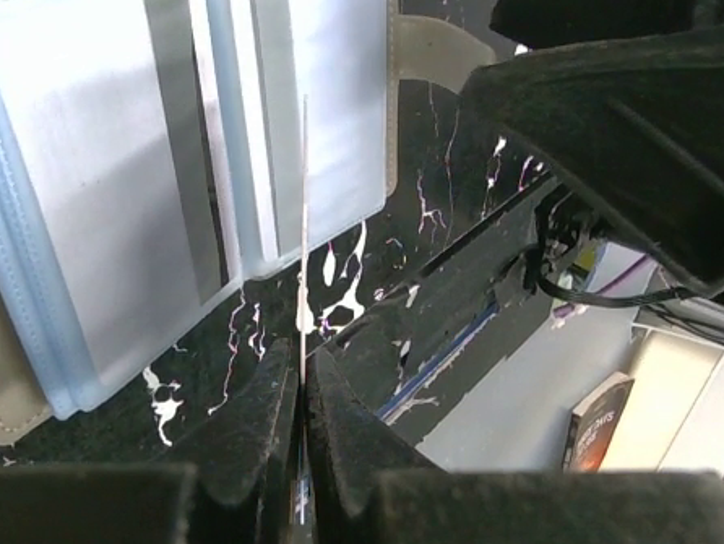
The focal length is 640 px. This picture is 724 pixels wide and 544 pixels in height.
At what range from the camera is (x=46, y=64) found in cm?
11.0

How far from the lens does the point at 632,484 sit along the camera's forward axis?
3.4cm

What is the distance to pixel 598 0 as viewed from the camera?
18.9 cm

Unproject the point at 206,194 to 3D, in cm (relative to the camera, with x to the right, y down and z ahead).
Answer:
(-3.9, -2.0, 15.8)

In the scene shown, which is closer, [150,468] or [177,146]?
[150,468]

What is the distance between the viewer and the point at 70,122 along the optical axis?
11.8 centimetres

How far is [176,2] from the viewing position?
0.130 meters

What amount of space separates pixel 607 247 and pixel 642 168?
1.255ft

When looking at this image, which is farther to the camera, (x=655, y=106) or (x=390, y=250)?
(x=390, y=250)

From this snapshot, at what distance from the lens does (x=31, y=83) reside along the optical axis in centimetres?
10.9

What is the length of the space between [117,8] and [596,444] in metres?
0.777

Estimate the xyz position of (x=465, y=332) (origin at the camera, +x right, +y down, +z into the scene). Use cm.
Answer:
(5.8, 3.4, 37.0)

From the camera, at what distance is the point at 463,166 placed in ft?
0.957

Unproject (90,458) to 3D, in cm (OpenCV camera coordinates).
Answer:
(-8.0, 5.5, 18.0)

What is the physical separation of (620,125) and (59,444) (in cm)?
16.7

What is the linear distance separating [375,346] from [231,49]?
0.174m

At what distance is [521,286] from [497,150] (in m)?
0.126

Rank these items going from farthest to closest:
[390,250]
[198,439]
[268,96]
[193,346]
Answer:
[390,250], [193,346], [268,96], [198,439]

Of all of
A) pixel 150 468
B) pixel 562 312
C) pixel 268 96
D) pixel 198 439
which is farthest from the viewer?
pixel 562 312

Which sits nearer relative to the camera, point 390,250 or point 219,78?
point 219,78

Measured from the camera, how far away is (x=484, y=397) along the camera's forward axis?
17.35 inches

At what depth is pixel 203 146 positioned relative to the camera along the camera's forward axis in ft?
0.498

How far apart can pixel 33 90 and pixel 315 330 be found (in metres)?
0.155
